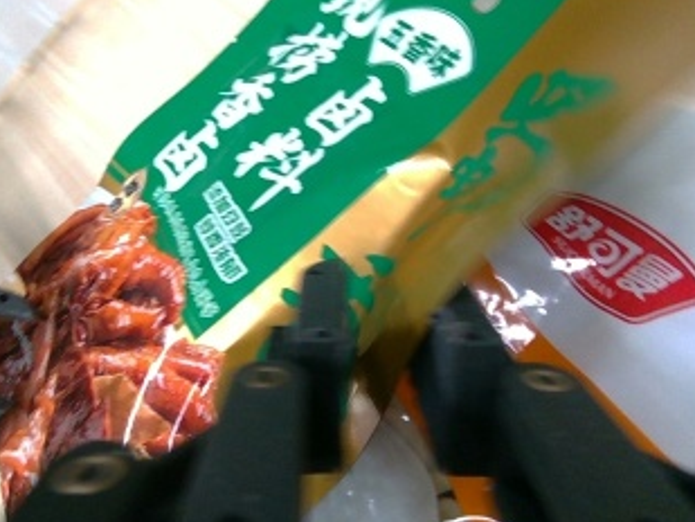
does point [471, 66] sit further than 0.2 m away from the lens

No

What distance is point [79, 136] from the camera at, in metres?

0.204 m

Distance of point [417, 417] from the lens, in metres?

0.091 m

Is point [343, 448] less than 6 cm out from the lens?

No

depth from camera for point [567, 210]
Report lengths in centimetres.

12.3 cm

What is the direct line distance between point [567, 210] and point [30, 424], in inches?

6.7 in

